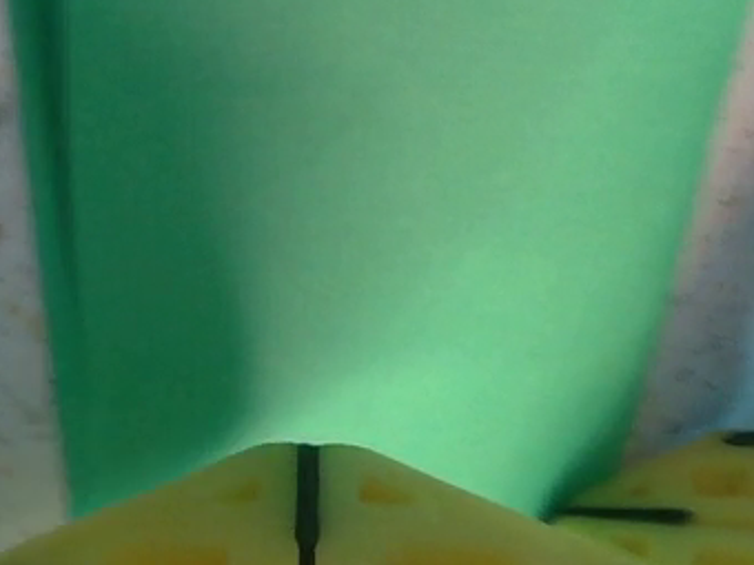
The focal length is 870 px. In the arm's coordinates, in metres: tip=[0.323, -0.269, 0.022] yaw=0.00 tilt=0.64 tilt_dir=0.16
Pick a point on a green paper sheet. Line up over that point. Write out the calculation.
Green paper sheet: at (386, 173)
Spot straight below the gripper: (257, 437)
Offset right in the image: about 0.017 m
Offset up in the image: about 0.029 m
Image right, in the arm's axes = (cos(yaw), sin(yaw)) = (cos(0.00), sin(0.00)) = (1.000, 0.000)
Image up, in the arm's axes = (-sin(yaw), cos(yaw)) = (0.000, 1.000)
Move = offset right * image right + offset up * image up = 0.017 * (1.000, 0.000) + 0.029 * (0.000, 1.000) = (0.017, 0.029) m
Goal = tip + move = (0.323, -0.269) + (0.017, 0.029) = (0.340, -0.240) m
Distance to move = sqrt(0.017^2 + 0.029^2) = 0.034 m
Lined up already (within 0.02 m)? 0.034 >= 0.02, so no
